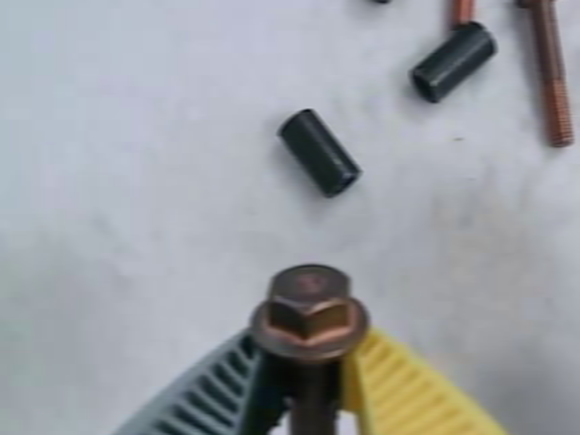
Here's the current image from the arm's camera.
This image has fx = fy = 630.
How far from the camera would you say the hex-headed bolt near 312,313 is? Around 11.1 centimeters.
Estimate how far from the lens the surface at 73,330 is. 26.1 centimeters from the camera.
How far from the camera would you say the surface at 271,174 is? 26.9 centimeters from the camera.
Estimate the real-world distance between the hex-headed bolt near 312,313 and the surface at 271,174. Just about 16.2 centimeters.
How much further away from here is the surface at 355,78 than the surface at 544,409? That's about 3.9 centimeters.
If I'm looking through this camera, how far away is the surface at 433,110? Roughly 26.8 centimeters from the viewpoint.
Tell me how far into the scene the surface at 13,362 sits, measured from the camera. Roughly 26.1 centimeters.
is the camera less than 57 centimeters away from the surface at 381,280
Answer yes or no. yes
